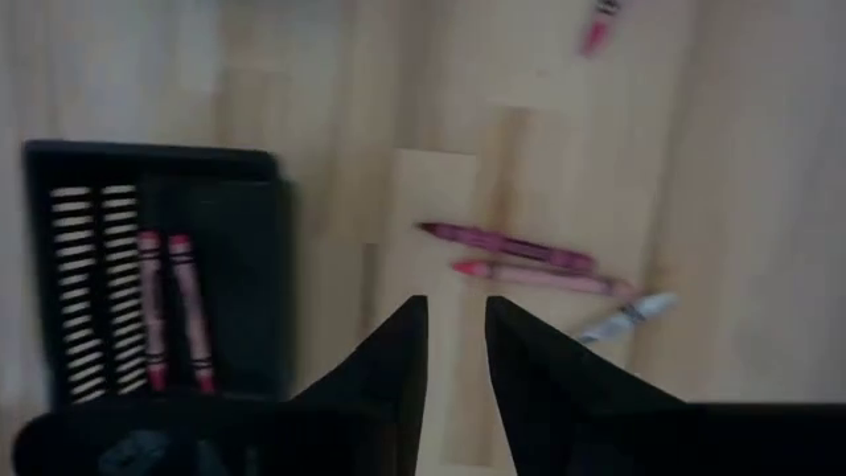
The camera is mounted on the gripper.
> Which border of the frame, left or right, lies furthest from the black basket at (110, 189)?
right
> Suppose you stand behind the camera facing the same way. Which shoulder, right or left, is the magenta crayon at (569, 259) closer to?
right
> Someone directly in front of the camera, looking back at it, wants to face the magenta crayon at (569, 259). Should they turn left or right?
left
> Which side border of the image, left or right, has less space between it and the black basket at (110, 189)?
left
